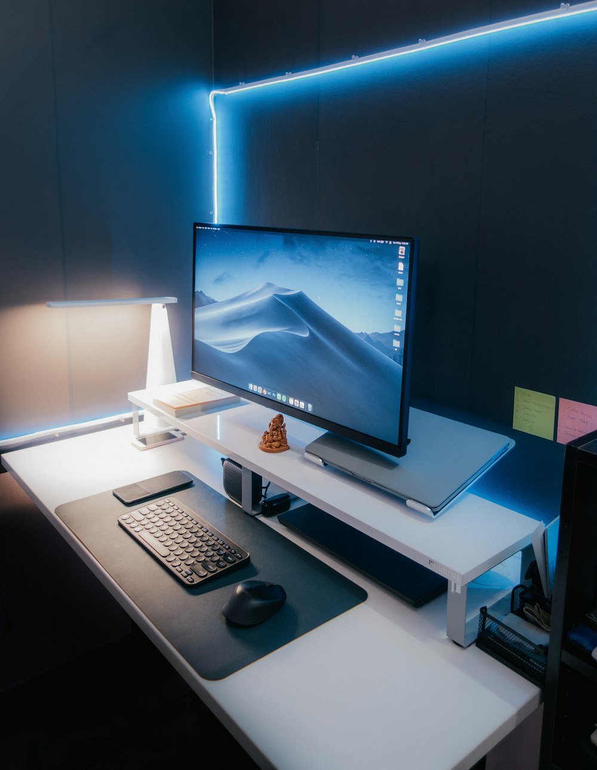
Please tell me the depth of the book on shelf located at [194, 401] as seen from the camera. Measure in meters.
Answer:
roughly 1.78 m
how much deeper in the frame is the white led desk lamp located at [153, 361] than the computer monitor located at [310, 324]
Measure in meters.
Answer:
roughly 0.40 m
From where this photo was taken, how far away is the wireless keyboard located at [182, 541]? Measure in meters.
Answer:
roughly 1.46 m
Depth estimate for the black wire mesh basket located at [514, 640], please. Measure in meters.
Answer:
roughly 1.24 m
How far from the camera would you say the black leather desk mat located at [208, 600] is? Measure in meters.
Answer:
roughly 1.33 m
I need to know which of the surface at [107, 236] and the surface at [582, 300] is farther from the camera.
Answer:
the surface at [107, 236]
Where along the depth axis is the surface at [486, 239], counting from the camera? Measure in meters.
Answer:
roughly 1.48 m
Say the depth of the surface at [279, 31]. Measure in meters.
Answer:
roughly 1.84 m
